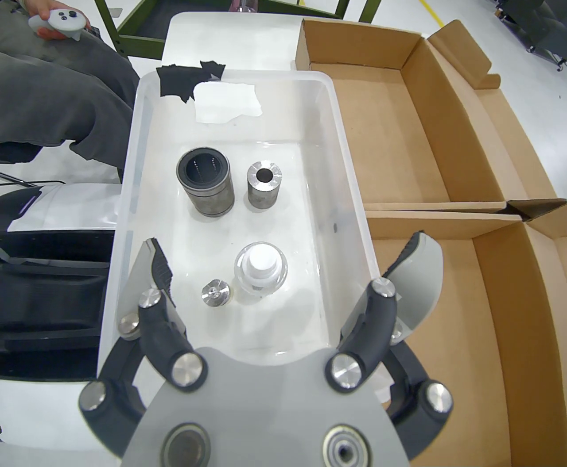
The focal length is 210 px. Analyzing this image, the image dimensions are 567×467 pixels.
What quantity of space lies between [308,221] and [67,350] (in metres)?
0.666

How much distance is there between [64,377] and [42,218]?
35.1 cm

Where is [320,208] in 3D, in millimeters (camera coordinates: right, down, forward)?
(53, -20, 260)

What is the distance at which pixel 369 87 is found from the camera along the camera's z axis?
14.26 inches

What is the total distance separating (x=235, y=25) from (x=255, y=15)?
5.5 cm

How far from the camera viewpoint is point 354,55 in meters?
0.360

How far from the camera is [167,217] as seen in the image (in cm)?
25.8

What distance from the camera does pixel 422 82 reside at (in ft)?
1.114

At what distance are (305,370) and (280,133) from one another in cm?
29.1

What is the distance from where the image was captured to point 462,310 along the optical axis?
25.1 cm

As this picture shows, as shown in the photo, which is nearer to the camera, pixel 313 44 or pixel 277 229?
pixel 277 229

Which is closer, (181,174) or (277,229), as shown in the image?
(181,174)

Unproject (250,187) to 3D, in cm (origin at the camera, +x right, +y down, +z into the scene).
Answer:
(-3.0, -4.1, 23.5)

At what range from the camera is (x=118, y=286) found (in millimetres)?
141

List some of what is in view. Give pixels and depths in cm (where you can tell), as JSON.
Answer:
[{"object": "boxes", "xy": [390, 132], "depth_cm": 33.3}, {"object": "smaller steel cylinder", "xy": [264, 184], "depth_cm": 23.0}, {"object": "large dark bearing sleeve", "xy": [204, 180]}, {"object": "clear plastic bin", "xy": [345, 186]}, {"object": "small metal knob", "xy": [215, 293], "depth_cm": 19.0}, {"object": "white core", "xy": [261, 267]}]

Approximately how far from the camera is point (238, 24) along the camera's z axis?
1.295ft

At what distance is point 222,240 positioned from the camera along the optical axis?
0.848 ft

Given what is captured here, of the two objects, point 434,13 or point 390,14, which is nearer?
point 390,14
